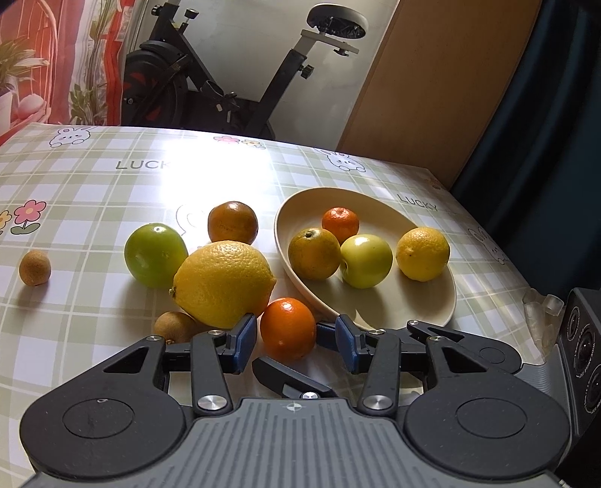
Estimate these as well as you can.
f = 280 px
The distance separating the desk at (94,180) and the green apple at (156,255) is roughly 17.4 centimetres.
The distance separating the dark orange at (233,222) and the mandarin at (340,224) is roughly 10.4 centimetres.
The distance separating the exercise bike at (210,86) and the yellow apple at (366,261) is roughly 77.5 centimetres.
The distance separating the kiwi at (175,326) and the big lemon at (224,282) is roughly 4.0 centimetres.
The distance separating the plate at (376,210) and the spot at (58,330) is roughly 33.8 centimetres.
The distance separating the spot at (384,76) and the spot at (367,159) is roughly 21.4 centimetres.
The distance between the lens and the plate at (376,210) is 32.6 centimetres.
The distance from the spot at (136,218) to the spot at (191,320) is 12.9 centimetres.
